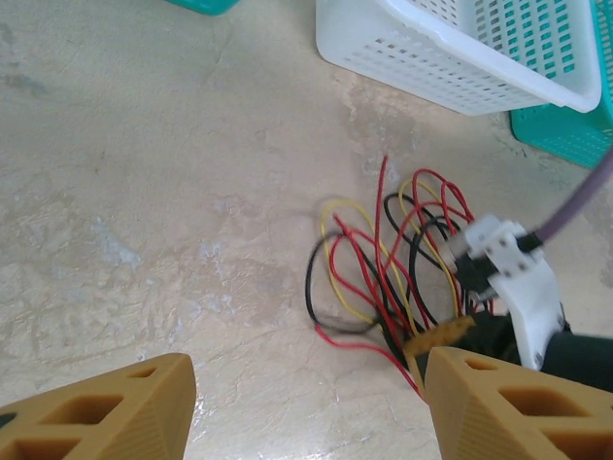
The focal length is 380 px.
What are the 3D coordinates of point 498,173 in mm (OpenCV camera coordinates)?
(208, -61, 409)

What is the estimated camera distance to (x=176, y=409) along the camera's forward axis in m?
0.083

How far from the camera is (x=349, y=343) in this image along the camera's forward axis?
0.276 m

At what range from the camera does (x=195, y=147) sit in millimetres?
244

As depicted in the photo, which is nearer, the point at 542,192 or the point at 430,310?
the point at 430,310

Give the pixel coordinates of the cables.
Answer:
[384, 274]

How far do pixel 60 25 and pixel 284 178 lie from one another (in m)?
0.161

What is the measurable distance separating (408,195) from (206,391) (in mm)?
224

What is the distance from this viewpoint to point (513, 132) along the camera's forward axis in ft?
1.434

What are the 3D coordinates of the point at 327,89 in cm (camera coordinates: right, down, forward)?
(1.7, -11.4, 30.8)

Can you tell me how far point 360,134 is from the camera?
1.043 feet

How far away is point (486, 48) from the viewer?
24.2 centimetres

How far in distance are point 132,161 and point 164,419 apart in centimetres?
18.1

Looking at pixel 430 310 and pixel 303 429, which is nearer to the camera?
pixel 303 429

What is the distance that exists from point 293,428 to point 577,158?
457 millimetres

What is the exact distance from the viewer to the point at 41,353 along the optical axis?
0.608 ft

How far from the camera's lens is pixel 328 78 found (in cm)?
31.0

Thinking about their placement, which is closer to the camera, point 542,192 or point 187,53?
point 187,53
